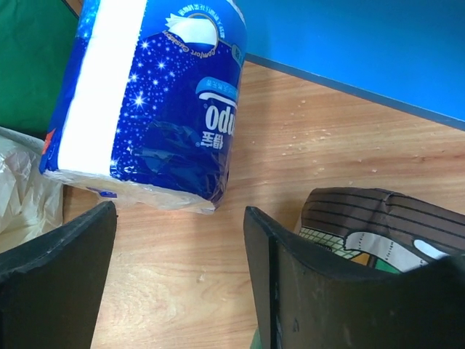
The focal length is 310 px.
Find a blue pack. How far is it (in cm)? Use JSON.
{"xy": [141, 129], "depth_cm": 14.2}
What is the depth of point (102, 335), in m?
0.230
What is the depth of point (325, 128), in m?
0.234
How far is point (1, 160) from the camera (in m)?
0.168
